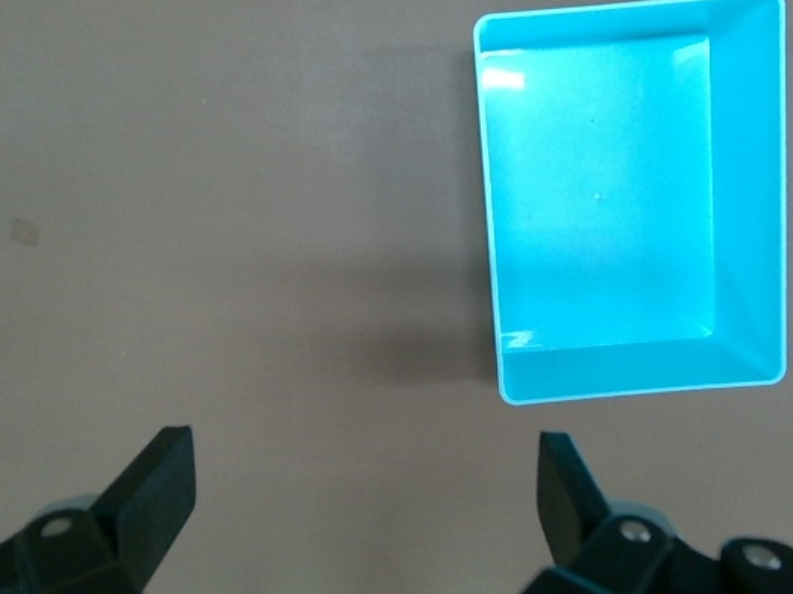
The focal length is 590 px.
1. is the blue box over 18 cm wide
yep
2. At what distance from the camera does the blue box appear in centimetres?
56.1 cm or so.
